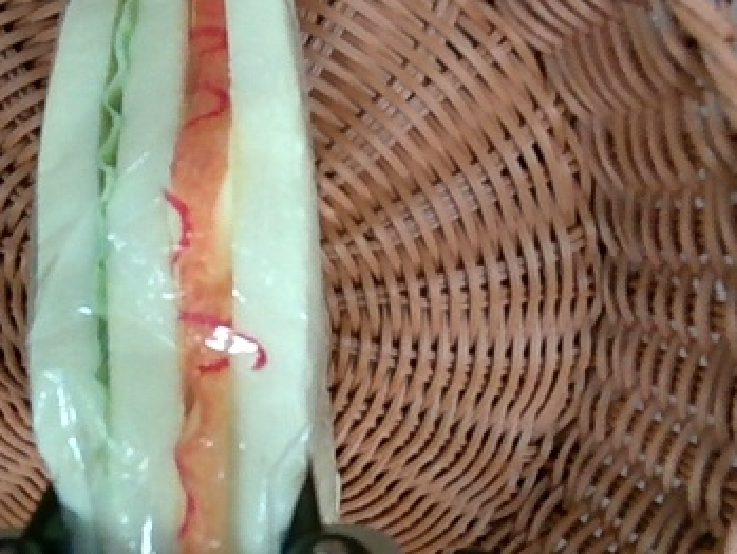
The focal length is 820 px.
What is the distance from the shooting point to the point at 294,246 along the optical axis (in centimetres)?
14.1

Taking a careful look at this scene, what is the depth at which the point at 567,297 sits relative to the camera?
213mm

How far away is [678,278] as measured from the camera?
190 mm

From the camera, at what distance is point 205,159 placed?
14.1cm

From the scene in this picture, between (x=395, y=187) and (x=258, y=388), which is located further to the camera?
(x=395, y=187)

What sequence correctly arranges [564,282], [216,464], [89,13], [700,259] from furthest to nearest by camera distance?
[564,282] > [700,259] > [89,13] > [216,464]

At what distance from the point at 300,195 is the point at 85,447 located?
2.20 inches

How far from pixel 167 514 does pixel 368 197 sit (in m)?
0.09

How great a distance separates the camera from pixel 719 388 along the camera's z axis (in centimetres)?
18.8

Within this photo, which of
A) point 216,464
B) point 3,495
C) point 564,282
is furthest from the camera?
point 3,495

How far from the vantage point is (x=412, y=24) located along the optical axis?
0.18 meters

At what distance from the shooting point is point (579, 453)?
0.750 feet

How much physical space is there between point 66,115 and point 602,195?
0.12 metres

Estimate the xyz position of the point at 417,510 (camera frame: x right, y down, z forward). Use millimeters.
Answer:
(13, 67, 242)

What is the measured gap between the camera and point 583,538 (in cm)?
22.4

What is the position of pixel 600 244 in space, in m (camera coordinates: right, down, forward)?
(0.057, -0.009, 0.211)

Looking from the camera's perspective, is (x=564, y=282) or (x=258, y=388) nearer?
(x=258, y=388)

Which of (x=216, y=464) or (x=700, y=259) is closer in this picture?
(x=216, y=464)

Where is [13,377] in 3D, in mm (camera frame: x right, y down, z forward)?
(-101, 28, 226)

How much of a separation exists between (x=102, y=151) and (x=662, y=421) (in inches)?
5.69

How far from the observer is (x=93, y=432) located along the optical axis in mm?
133

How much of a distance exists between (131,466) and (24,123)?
0.339 feet

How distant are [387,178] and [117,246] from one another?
0.08 meters
